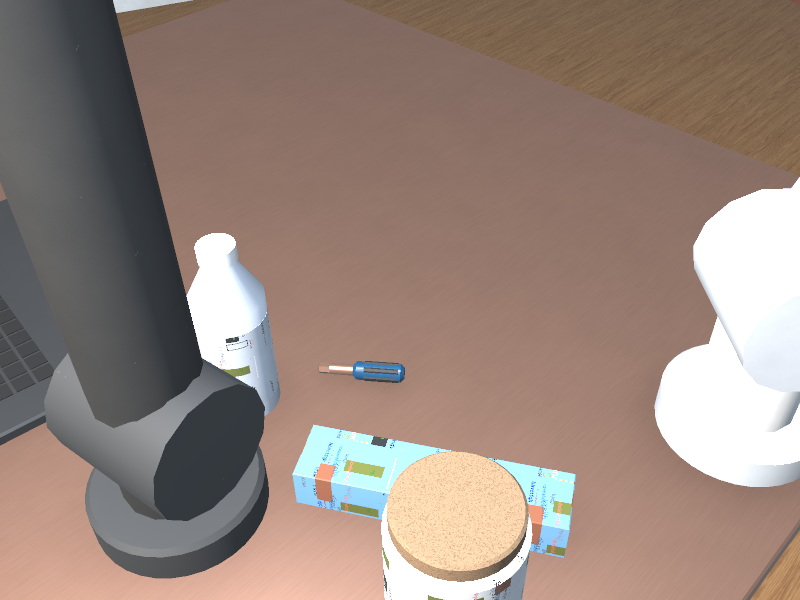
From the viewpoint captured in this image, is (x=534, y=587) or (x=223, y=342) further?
(x=223, y=342)

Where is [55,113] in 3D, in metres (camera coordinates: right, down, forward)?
(-0.158, -0.085, 0.385)

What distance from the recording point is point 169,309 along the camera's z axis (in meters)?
0.491

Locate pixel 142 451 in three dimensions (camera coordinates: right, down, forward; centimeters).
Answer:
(-15.9, 9.3, 51.8)

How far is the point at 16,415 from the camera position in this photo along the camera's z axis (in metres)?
0.699

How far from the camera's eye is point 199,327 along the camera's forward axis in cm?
64.0

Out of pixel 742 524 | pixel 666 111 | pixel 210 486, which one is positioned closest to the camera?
pixel 210 486

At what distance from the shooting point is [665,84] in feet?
8.369

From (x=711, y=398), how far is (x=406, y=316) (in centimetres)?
28.6

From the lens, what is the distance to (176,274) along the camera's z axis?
496 millimetres

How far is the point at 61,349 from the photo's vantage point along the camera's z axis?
75.7 centimetres

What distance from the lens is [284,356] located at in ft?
2.505

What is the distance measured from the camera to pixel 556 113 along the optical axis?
1094mm

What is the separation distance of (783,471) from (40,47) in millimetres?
572

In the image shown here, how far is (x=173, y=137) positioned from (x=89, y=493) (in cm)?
57.1

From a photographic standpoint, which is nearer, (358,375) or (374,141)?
(358,375)

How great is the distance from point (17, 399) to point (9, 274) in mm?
180
